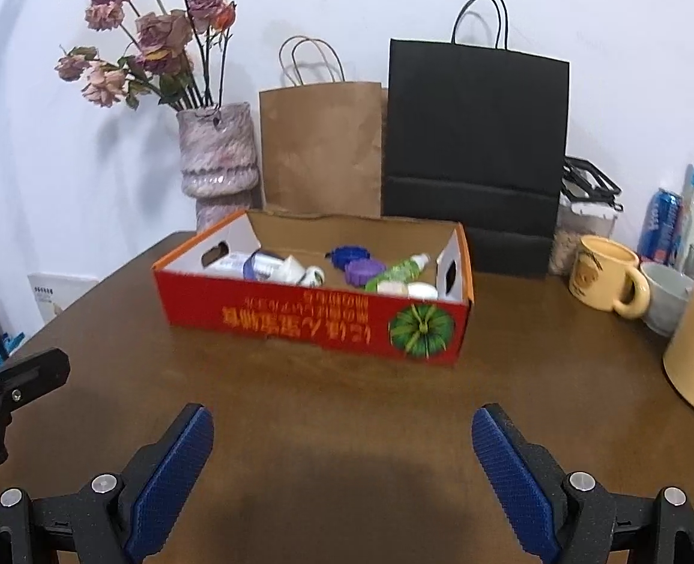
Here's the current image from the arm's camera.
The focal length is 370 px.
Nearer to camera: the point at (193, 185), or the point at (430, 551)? point at (430, 551)
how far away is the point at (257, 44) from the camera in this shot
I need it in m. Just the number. 0.530
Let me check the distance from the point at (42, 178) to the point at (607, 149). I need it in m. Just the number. 1.314
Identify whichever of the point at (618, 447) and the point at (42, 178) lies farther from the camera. point at (42, 178)
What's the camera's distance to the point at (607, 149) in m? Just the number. 0.490
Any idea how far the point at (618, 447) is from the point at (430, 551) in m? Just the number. 0.186
